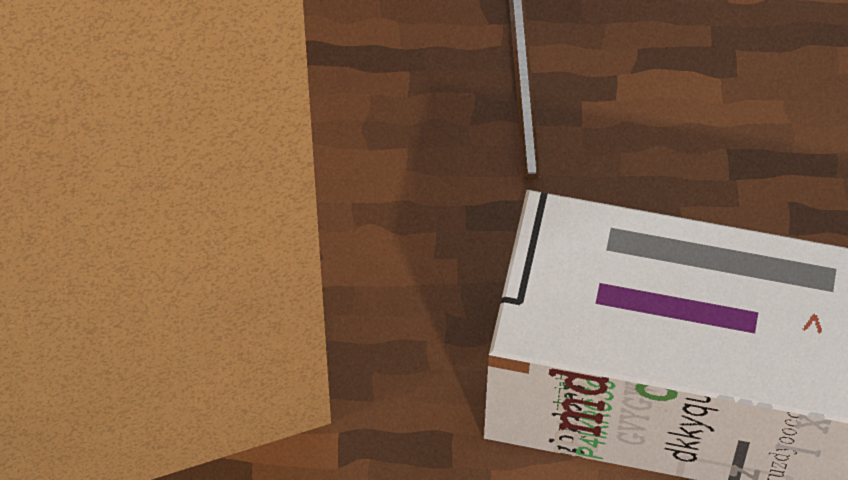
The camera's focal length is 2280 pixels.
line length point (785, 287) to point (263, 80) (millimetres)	148
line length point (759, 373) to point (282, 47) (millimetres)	145
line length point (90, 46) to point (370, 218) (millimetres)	183
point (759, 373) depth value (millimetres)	493
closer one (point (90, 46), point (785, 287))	point (90, 46)
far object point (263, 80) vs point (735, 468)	point (735, 468)
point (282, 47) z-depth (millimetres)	406
